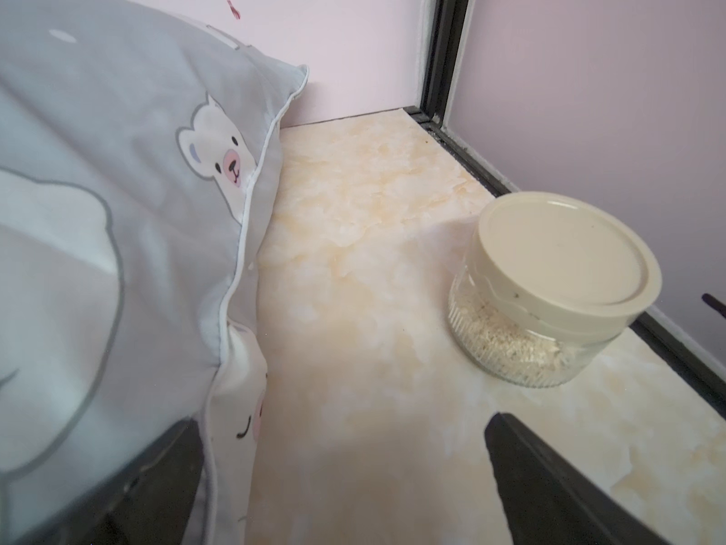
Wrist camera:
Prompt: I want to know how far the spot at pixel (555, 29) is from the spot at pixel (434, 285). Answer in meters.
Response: 0.266

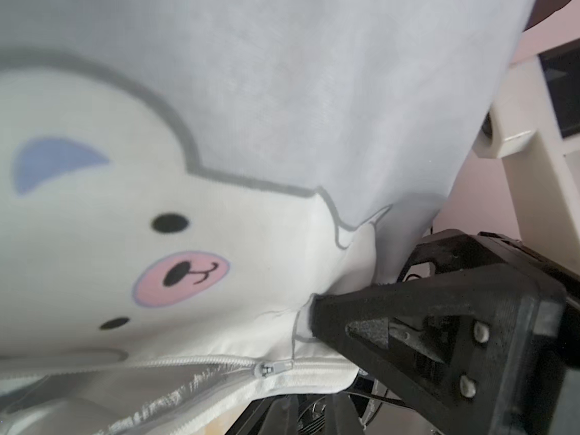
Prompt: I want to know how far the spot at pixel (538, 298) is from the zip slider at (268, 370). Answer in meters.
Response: 0.098

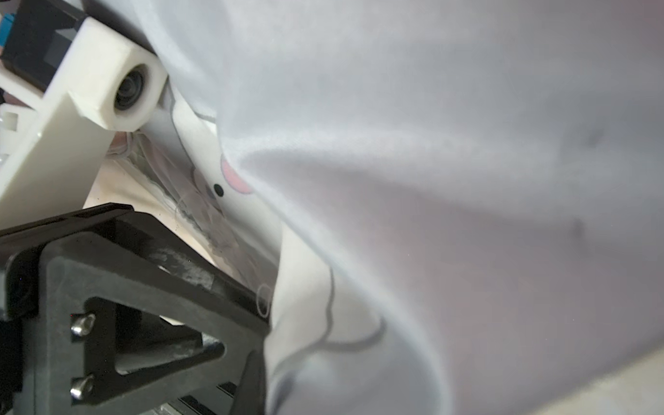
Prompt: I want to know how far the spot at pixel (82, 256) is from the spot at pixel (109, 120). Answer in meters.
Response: 0.046

